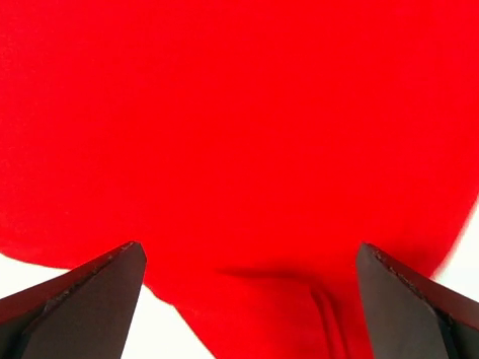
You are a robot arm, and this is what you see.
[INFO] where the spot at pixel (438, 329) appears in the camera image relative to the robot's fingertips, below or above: Below
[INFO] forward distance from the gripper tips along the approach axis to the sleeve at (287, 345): 0.013 m
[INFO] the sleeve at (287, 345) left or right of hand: Right
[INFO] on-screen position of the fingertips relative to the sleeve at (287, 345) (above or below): Above
